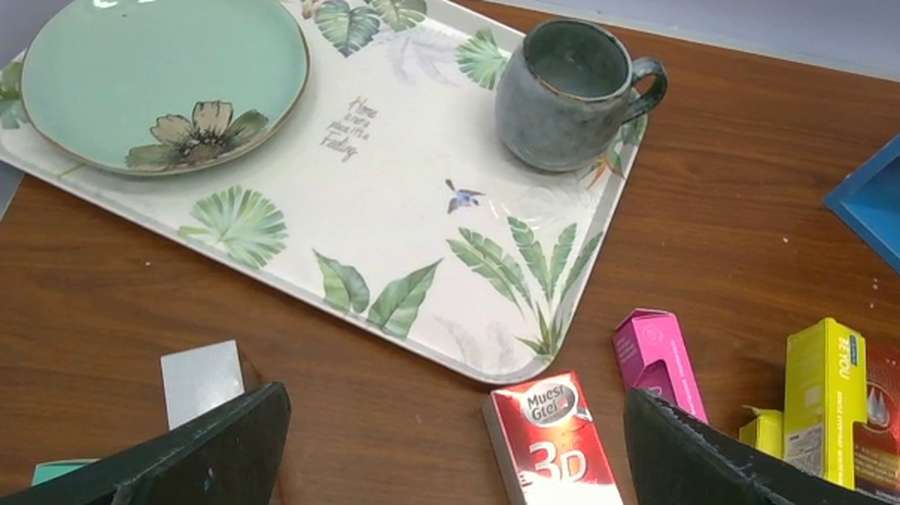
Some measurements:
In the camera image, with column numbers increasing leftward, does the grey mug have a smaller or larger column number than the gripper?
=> smaller
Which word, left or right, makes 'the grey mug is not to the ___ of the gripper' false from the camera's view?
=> right
